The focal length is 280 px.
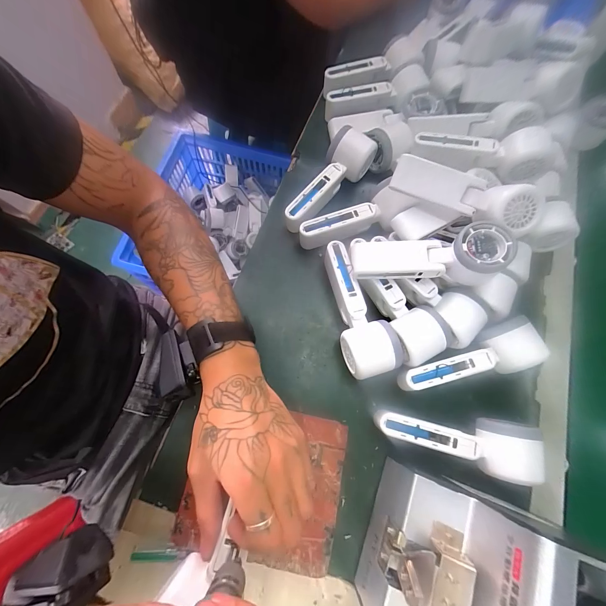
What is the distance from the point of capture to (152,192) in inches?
11.87

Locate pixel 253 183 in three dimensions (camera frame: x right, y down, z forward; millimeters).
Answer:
(-155, -378, 886)

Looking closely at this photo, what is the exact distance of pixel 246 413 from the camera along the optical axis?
23.3 centimetres

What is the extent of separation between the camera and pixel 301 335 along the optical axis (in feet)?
1.157

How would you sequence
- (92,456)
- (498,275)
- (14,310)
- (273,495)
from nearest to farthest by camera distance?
(273,495), (14,310), (498,275), (92,456)

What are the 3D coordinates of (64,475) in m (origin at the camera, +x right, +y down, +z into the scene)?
(-0.327, 0.236, 0.385)

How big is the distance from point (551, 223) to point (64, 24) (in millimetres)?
1466

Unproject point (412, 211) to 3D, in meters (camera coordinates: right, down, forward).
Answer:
(0.131, -0.110, 0.336)

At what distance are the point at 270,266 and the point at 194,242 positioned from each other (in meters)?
0.105

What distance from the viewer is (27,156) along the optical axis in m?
0.216

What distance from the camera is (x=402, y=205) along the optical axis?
0.356 metres

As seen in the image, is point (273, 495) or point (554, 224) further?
point (554, 224)

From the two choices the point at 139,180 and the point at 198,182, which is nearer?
the point at 139,180

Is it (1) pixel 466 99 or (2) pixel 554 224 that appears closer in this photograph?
(2) pixel 554 224

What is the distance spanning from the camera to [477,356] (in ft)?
1.032

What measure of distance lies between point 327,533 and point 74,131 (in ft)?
1.389

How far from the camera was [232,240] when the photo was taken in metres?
0.856

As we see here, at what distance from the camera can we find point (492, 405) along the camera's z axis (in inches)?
13.12

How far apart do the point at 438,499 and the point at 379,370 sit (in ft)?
0.397

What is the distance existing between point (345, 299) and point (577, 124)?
44.5 centimetres

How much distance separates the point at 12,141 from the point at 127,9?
4.101 feet

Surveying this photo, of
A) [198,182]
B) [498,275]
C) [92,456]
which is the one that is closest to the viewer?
[498,275]

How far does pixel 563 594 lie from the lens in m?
0.168
